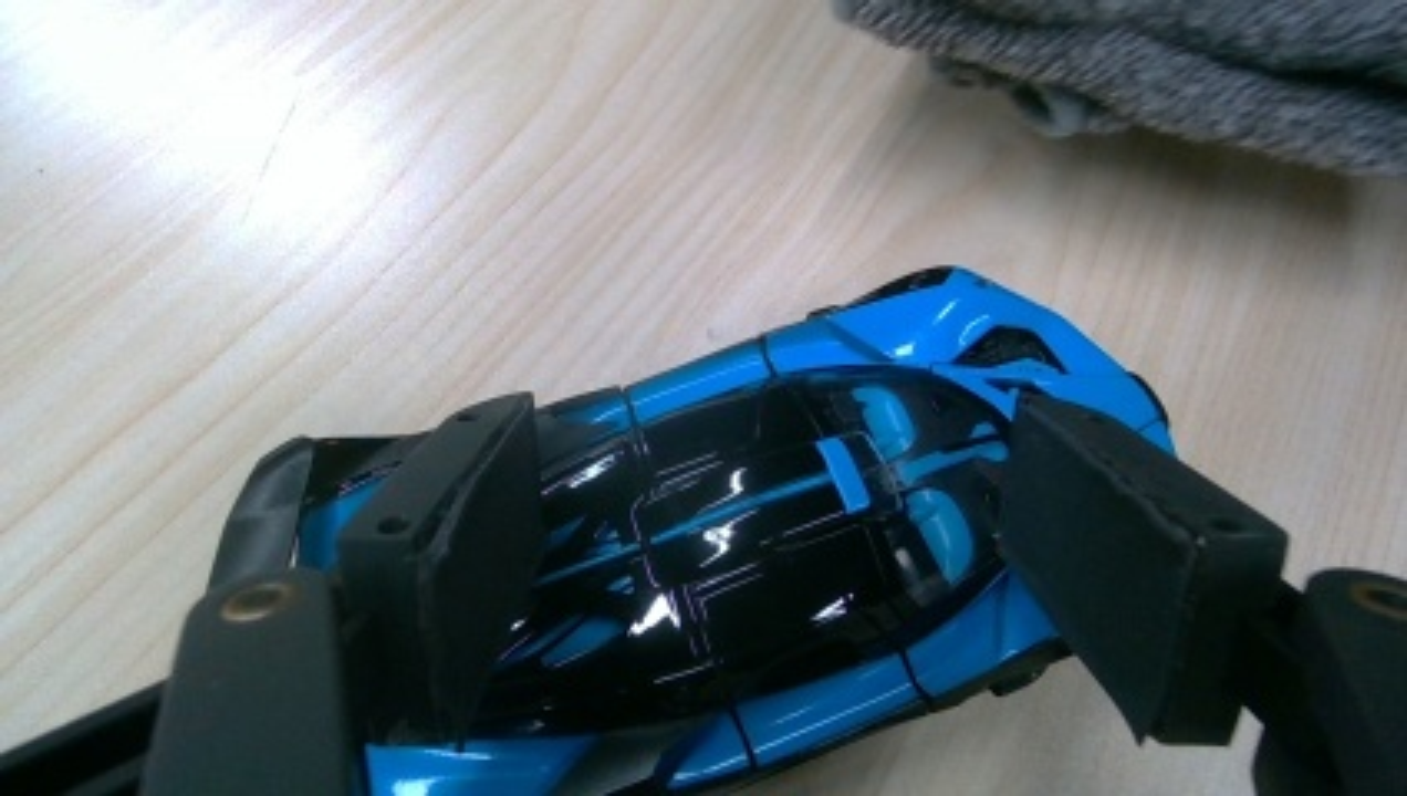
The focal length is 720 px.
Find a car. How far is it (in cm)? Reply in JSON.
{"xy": [778, 601], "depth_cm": 8.5}
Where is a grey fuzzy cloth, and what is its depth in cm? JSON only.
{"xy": [1272, 74], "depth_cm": 13.4}
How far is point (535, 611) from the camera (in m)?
0.087
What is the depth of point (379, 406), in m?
0.148
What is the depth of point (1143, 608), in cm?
6.8
